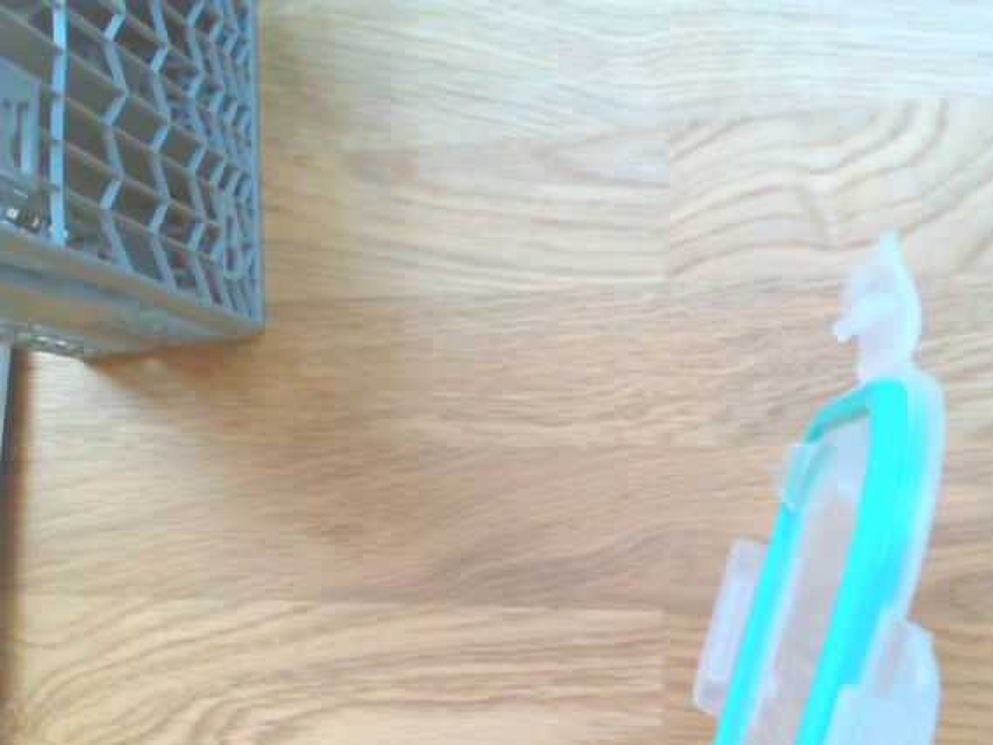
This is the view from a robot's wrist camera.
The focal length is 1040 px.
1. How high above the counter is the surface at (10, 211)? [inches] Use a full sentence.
Measured up from the counter, the surface at (10, 211) is at 4.5 inches.
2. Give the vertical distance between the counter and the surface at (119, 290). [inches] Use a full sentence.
Relative to the counter, the height of the surface at (119, 290) is 2.9 inches.
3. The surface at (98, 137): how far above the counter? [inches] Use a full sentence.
Relative to the counter, the height of the surface at (98, 137) is 3.3 inches.
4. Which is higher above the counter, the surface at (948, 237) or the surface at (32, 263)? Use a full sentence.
Of the surface at (948, 237) and the surface at (32, 263), the surface at (32, 263) is higher.
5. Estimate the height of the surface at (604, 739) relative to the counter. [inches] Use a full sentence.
Measured up from the counter, the surface at (604, 739) is at 0.0 inches.
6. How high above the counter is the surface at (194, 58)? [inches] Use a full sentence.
Relative to the counter, the height of the surface at (194, 58) is 1.7 inches.
